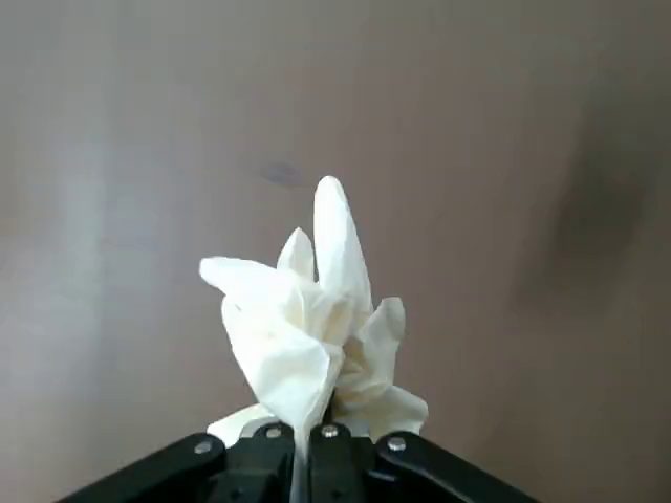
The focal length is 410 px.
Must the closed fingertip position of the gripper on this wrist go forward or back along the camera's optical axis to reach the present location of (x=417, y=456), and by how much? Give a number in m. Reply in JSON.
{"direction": "back", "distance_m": 0.059}

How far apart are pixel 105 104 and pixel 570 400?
54.4 centimetres

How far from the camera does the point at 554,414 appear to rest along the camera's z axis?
0.420 meters

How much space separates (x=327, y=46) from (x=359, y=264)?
0.270 m

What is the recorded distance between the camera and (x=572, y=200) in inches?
14.76

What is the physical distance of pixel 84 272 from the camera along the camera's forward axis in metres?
0.411

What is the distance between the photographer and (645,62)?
0.349 m

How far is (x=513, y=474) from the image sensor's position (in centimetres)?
43.6

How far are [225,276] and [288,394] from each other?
0.055m

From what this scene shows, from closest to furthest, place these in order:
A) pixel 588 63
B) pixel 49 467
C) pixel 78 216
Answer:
pixel 588 63
pixel 78 216
pixel 49 467

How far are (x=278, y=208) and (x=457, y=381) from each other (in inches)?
9.99

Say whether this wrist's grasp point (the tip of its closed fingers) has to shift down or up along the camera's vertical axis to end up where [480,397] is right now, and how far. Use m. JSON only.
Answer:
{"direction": "down", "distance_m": 0.095}

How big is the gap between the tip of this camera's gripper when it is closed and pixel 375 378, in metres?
0.025

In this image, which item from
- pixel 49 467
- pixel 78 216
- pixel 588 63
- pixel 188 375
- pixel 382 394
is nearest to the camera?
pixel 382 394

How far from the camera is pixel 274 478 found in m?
0.092

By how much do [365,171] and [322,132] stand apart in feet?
0.174

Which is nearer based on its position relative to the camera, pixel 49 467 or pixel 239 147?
pixel 239 147

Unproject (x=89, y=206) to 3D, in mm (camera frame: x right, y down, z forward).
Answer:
(-243, -46, 396)

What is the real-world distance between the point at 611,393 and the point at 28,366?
0.616 m

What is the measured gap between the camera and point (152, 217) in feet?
1.298

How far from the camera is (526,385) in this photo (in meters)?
0.415

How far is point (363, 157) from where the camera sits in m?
0.375

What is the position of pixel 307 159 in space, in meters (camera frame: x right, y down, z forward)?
(-0.027, -0.087, 0.378)

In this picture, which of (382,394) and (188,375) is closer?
(382,394)

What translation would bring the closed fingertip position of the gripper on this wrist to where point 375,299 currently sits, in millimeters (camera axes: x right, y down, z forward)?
(47, -9, 248)

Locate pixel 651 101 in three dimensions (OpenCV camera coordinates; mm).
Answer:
(277, -134, 355)
